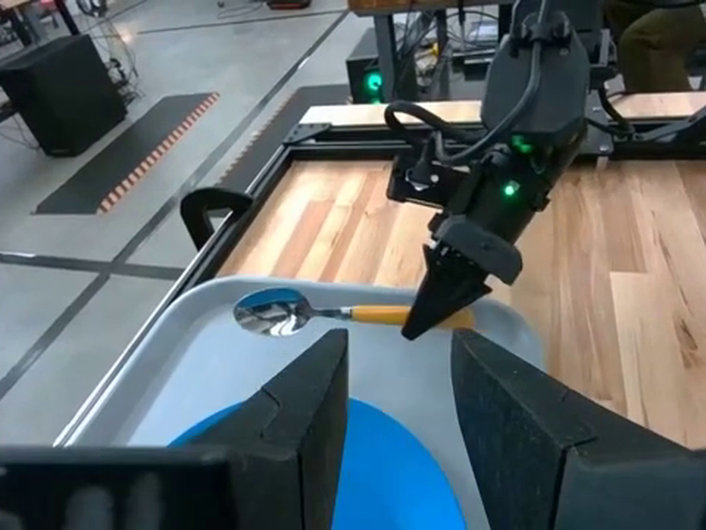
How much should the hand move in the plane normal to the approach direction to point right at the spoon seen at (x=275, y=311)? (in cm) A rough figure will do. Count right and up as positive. -10, -15
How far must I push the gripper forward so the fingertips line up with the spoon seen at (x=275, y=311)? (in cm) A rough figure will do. 34
